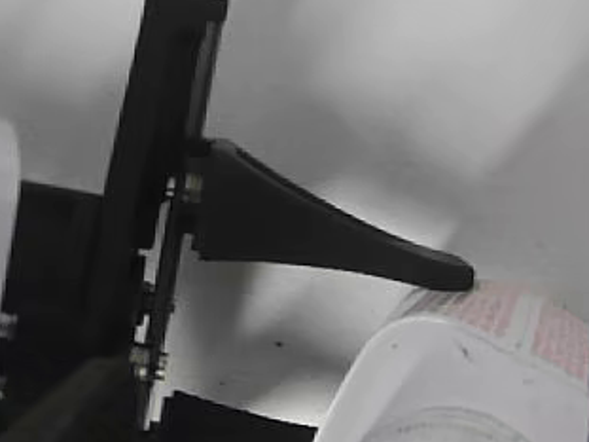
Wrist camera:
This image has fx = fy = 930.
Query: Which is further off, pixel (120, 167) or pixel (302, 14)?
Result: pixel (302, 14)
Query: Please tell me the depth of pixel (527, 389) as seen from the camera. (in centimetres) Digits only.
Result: 15.7
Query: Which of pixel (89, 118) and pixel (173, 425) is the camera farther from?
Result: pixel (89, 118)
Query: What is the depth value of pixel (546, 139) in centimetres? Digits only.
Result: 24.6
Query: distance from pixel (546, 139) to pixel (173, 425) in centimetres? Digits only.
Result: 12.2
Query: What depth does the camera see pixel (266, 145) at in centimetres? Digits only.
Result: 27.1
